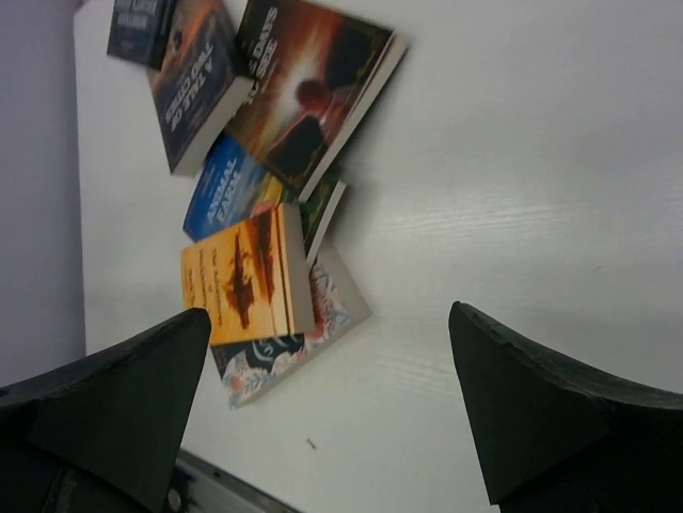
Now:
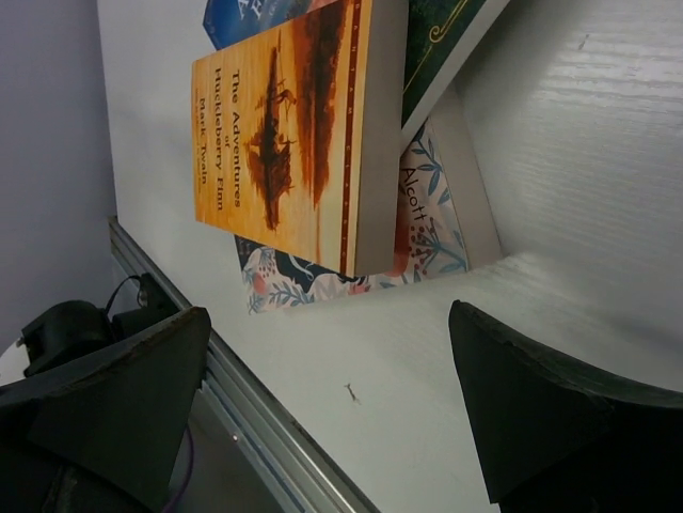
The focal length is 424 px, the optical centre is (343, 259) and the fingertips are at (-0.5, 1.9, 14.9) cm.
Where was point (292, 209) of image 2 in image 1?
[257, 312]
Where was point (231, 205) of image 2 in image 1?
[215, 327]
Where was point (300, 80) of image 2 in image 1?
[253, 246]
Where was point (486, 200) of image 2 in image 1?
[355, 287]
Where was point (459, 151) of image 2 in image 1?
[336, 264]
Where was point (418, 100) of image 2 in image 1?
[311, 245]
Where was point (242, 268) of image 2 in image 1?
[222, 378]
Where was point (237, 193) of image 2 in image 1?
[219, 317]
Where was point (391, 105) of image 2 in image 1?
[299, 249]
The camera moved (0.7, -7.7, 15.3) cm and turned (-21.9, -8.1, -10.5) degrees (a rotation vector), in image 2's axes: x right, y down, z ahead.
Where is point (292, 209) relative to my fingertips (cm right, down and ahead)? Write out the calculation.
Same point in image 1: (257, 312)
Lens distortion: small
Corrected for the turn = (257, 312) rotated by (21.9, 8.1, 10.5) degrees = (324, 137)
Shift in y = 137 − 209 = -72 px
Pixels from centre = 137 − 259 = -122 px
Depth = (focal length × move down − pixels from centre × move ahead) / shift = (424 × (-7.7) − (-122) × 15.3) / (-72) = (-3264.8 − (-1866.6)) / (-72) = -1398.2 / (-72) = 19.4 cm
Right of the camera = (x − centre x) × depth / focal length = (292 − 343) × 19.4 / 424 = -2.3 cm
Down from the camera = (y − centre y) × depth / focal length = (209 − 259) × 19.4 / 424 = -2.3 cm
From the fingertips = (right, down, depth) − fingertips = (-2.3, -2.3, 19.4) − (-0.5, 1.9, 14.9) = (-1.8, -4.2, 4.5) cm
Between the fingers? no
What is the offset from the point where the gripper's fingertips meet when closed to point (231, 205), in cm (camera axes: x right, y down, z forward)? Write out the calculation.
Same point in image 1: (215, 327)
Lens distortion: small
Corrected for the turn = (215, 327) rotated by (21.9, 8.1, 10.5) degrees = (281, 145)
Shift in y = 145 − 205 = -60 px
Pixels from centre = 145 − 259 = -114 px
Depth = (focal length × move down − pixels from centre × move ahead) / shift = (424 × (-7.7) − (-114) × 15.3) / (-60) = (-3264.8 − (-1744.2)) / (-60) = -1520.6 / (-60) = 25.3 cm
Right of the camera = (x − centre x) × depth / focal length = (231 − 343) × 25.3 / 424 = -6.7 cm
Down from the camera = (y − centre y) × depth / focal length = (205 − 259) × 25.3 / 424 = -3.2 cm
From the fingertips = (right, down, depth) − fingertips = (-6.7, -3.2, 25.3) − (-0.5, 1.9, 14.9) = (-6.2, -5.1, 10.4) cm
Between the fingers? no
